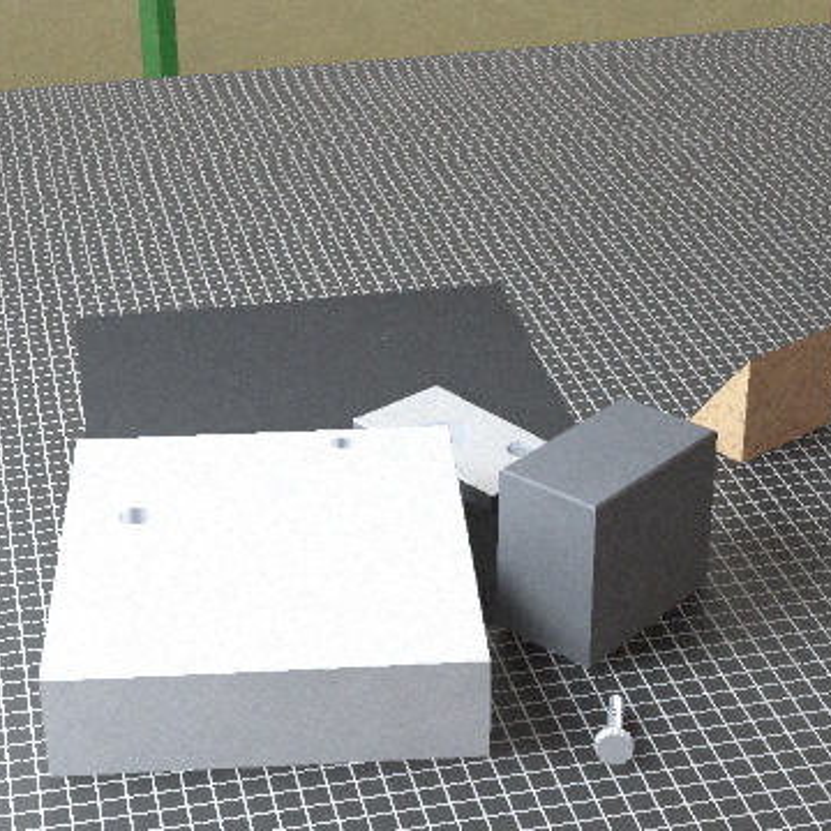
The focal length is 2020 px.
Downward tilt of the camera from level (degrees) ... 28
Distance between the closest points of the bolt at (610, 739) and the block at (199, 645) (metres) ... 0.04
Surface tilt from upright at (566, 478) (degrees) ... 89
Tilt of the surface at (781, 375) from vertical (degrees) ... 0
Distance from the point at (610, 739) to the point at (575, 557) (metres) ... 0.08
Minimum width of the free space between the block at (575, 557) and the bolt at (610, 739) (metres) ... 0.03
